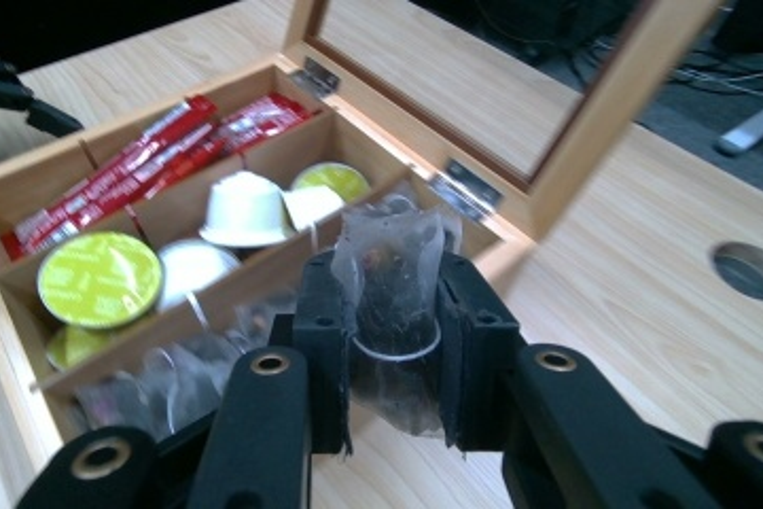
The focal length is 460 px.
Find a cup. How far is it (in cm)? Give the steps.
Location: (246, 213)
Edges: (208, 208), (282, 208)
Size in pixels = 282 - 208 = 74 px
Real size ≈ 4.0 cm
Depth = focal length * real size / size in pixels = 460 * 4.0 / 74 = 24.9 cm
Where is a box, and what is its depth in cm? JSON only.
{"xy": [374, 130], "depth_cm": 28.0}
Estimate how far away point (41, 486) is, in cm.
5.1
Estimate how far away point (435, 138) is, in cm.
25.9
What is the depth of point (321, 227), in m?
0.238
